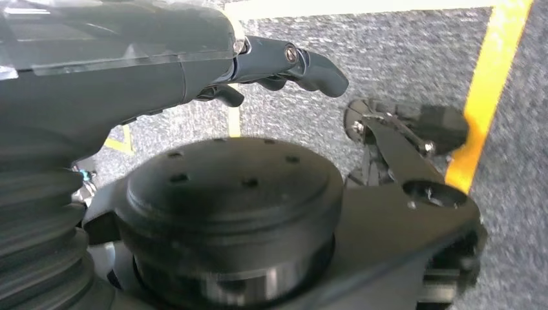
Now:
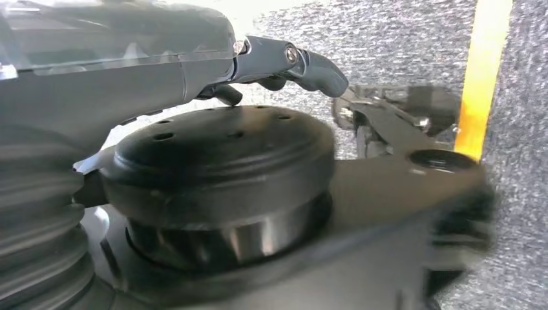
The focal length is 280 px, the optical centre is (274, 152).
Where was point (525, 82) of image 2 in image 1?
[520, 124]
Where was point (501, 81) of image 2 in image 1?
[497, 120]
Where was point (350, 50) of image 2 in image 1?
[355, 68]
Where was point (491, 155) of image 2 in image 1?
[480, 187]
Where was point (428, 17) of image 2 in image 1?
[435, 48]
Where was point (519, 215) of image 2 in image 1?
[500, 245]
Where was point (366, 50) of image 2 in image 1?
[371, 70]
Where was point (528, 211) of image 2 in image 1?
[508, 243]
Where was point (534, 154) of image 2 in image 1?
[520, 191]
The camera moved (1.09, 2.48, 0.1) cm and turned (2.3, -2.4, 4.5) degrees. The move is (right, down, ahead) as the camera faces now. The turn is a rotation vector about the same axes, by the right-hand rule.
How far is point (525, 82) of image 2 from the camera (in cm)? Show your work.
Same point in image 1: (520, 124)
Lens distortion: small
Without the rotation = (520, 124) rotated by (-2.3, 2.4, -4.5) degrees = (538, 114)
Parallax in y = 114 - 82 = 32 px
Pixels from centre = 114 - 152 = -38 px
Depth = (focal length × move down - pixels from centre × move ahead) / parallax = (280 × 2.48 - (-38) × 0.1) / 32 = (694.4 - (-3.8)) / 32 = 698.2 / 32 = 21.8 cm
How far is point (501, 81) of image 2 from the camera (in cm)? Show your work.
Same point in image 1: (497, 120)
Lens distortion: small
Without the rotation = (497, 120) rotated by (-2.3, 2.4, -4.5) degrees = (513, 112)
Parallax in y = 112 - 81 = 31 px
Pixels from centre = 112 - 152 = -40 px
Depth = (focal length × move down - pixels from centre × move ahead) / parallax = (280 × 2.48 - (-40) × 0.1) / 31 = (694.4 - (-4)) / 31 = 698.4 / 31 = 22.5 cm
